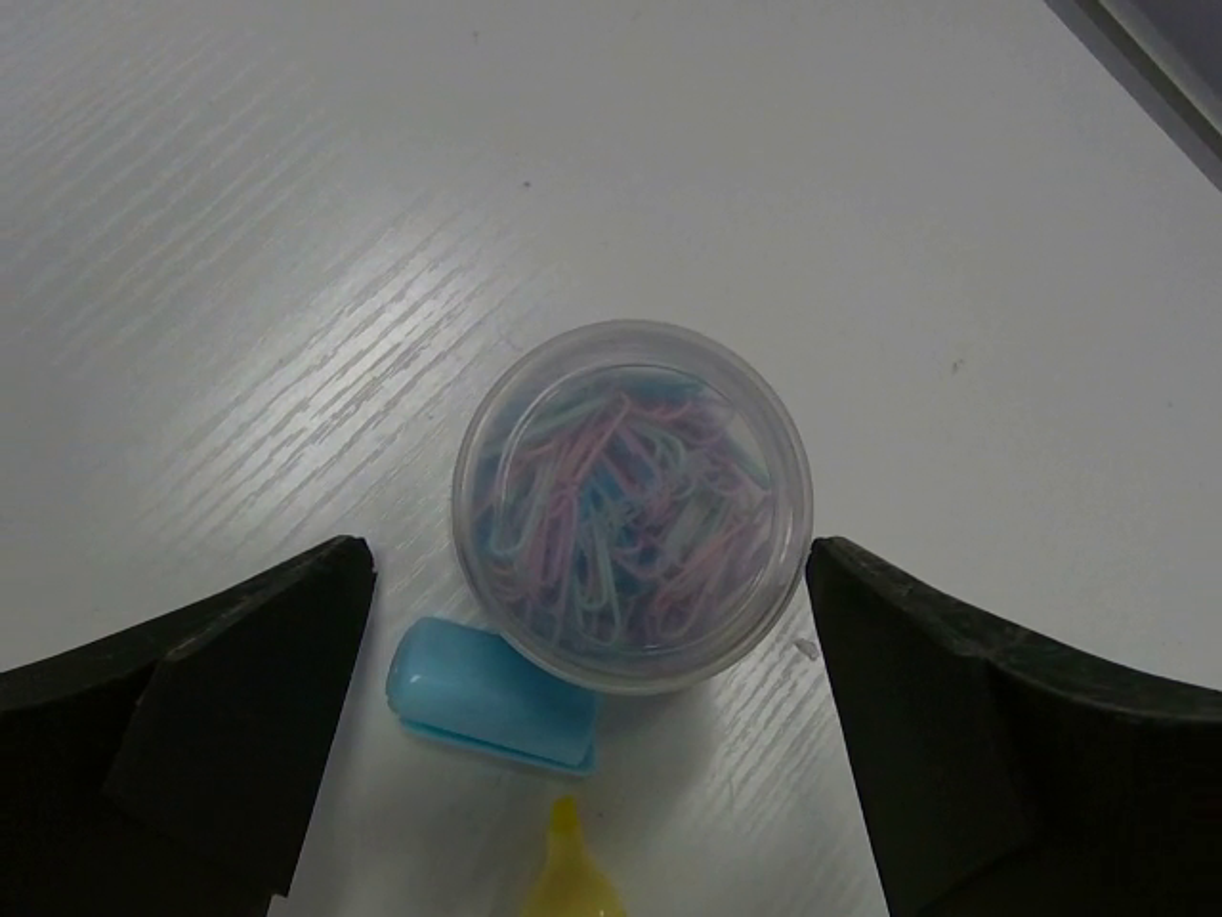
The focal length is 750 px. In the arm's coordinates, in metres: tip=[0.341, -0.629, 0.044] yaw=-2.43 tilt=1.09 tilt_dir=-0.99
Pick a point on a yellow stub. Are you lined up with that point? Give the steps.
Yellow stub: at (568, 870)
Going straight down, the gripper lands at: (587, 550)
Gap right in the picture ≈ -0.002 m
Gap up in the picture ≈ -0.063 m
Picture right, in the arm's axes = (cos(yaw), sin(yaw)) = (cos(-2.43), sin(-2.43)) = (-0.757, -0.653)
Picture up, in the arm's axes = (-sin(yaw), cos(yaw)) = (0.653, -0.757)
Move = gap right × picture right + gap up × picture up = -0.002 × (-0.757, -0.653) + (-0.063) × (0.653, -0.757) = (-0.040, 0.049) m
Goal = tip + move = (0.341, -0.629) + (-0.040, 0.049) = (0.301, -0.580) m
Distance to move = √((-0.040)² + 0.049²) = 0.063 m
Lined up (within 0.02 m)? 0.063 ≥ 0.02, so no
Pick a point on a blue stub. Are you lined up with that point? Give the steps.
Blue stub: at (491, 694)
Going straight down, the gripper lands at: (587, 550)
Gap right in the picture ≈ -0.019 m
Gap up in the picture ≈ -0.026 m
Picture right, in the arm's axes = (cos(yaw), sin(yaw)) = (cos(-2.43), sin(-2.43)) = (-0.757, -0.653)
Picture up, in the arm's axes = (-sin(yaw), cos(yaw)) = (0.653, -0.757)
Move = gap right × picture right + gap up × picture up = -0.019 × (-0.757, -0.653) + (-0.026) × (0.653, -0.757) = (-0.003, 0.032) m
Goal = tip + move = (0.341, -0.629) + (-0.003, 0.032) = (0.338, -0.597) m
Distance to move = √((-0.003)² + 0.032²) = 0.032 m
Lined up (within 0.02 m)? 0.032 ≥ 0.02, so no
